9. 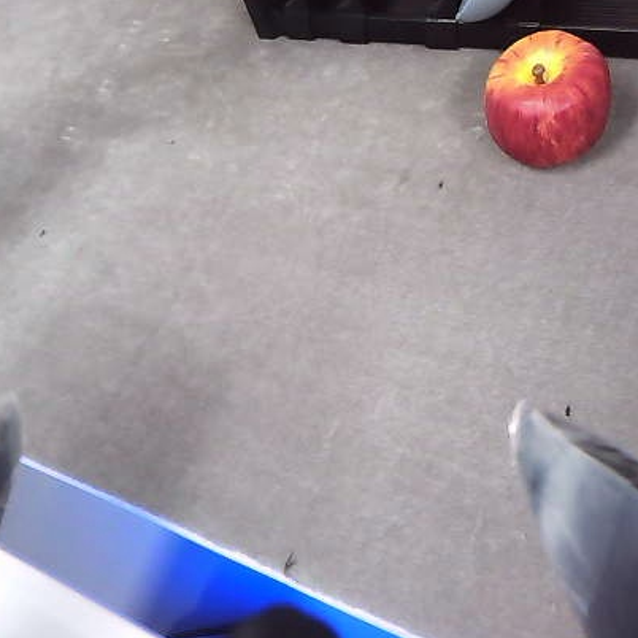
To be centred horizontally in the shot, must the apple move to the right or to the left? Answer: left
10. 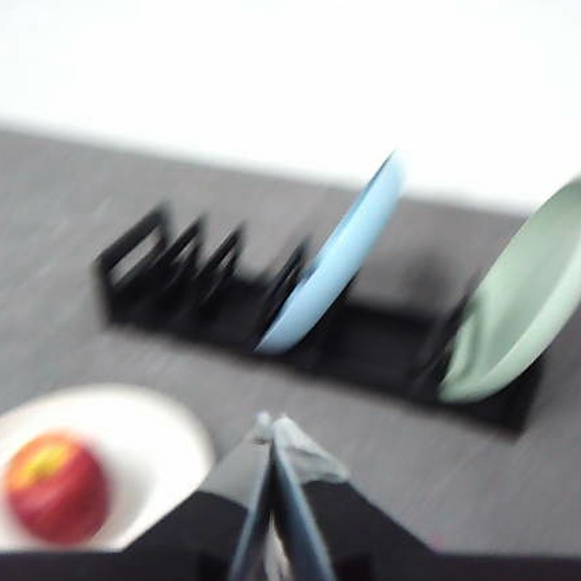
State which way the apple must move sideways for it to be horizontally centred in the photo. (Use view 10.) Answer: right
